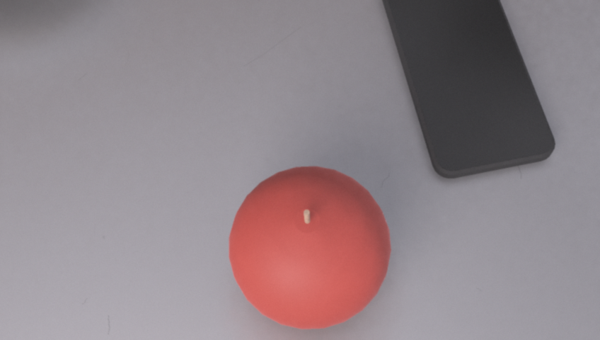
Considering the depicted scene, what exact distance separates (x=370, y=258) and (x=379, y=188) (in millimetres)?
84

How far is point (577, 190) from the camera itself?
0.381 m

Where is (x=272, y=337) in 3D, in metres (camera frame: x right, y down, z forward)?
(-0.014, 0.086, 0.355)

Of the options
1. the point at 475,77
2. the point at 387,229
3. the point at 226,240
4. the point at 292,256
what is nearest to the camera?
the point at 292,256

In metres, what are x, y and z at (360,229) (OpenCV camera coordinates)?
(0.027, 0.026, 0.307)

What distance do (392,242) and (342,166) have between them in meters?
0.053

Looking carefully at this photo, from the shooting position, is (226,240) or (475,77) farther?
(475,77)

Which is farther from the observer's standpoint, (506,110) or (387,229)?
(506,110)

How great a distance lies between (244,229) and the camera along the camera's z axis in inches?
12.39

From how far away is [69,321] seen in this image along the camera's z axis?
363mm

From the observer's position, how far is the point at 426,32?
418 mm

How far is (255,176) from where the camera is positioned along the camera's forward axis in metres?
0.393

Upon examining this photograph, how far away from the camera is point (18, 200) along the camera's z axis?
1.287 feet

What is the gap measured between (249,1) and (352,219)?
0.644 feet

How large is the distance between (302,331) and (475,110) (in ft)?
0.518

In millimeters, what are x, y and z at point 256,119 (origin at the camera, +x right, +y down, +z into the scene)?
(-26, -30, 408)

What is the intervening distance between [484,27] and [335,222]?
0.605ft

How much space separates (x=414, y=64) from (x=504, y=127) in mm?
63

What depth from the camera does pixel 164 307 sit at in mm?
363

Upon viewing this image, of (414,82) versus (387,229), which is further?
(414,82)

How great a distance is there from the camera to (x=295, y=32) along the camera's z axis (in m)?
0.432

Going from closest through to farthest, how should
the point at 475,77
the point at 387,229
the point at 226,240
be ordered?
1. the point at 387,229
2. the point at 226,240
3. the point at 475,77

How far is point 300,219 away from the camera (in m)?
0.304
